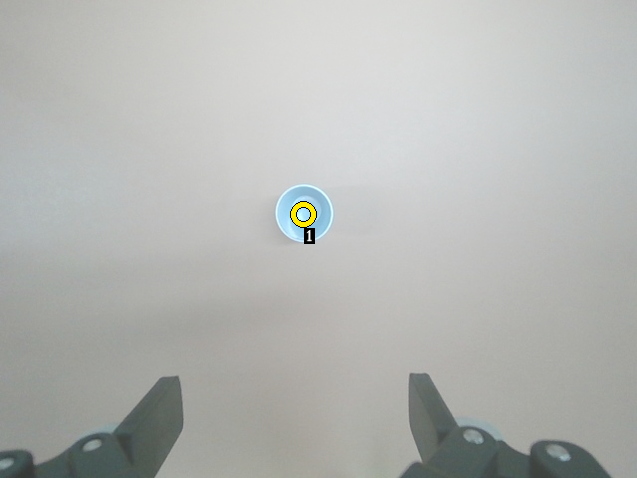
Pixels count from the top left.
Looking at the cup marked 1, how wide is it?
9 cm

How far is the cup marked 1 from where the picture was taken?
63 cm

